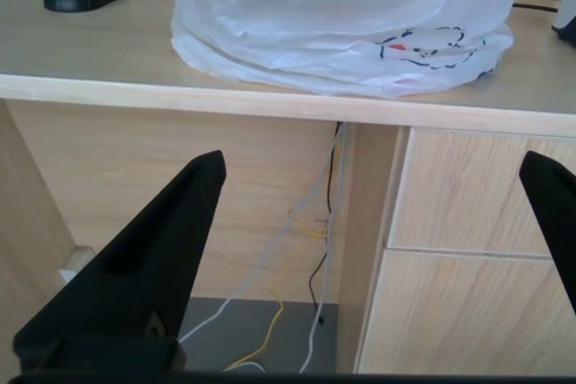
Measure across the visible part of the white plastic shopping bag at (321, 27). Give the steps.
Actual size ≈ 25.9 cm
Opposite edges: (172, 27), (507, 27)
Size in the image = 507 - 172 = 335 px
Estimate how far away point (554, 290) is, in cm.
41.0
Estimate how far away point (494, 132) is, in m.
0.29
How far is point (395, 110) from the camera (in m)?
0.27
